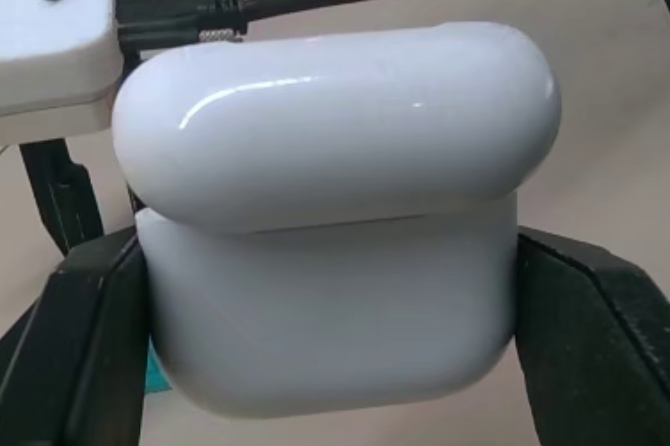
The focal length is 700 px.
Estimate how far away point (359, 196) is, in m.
0.08
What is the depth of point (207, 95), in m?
0.07
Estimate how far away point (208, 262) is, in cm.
8.6
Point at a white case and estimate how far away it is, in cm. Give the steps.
Location: (333, 231)
Edges: (140, 240), (517, 206)
Size in the image = √((517 − 140)² + (240 − 206)²) = 379 px
True size ≈ 4.8 cm
Distance = focal length × true size / size in the image = 700 × 4.8 / 379 = 8.9 cm
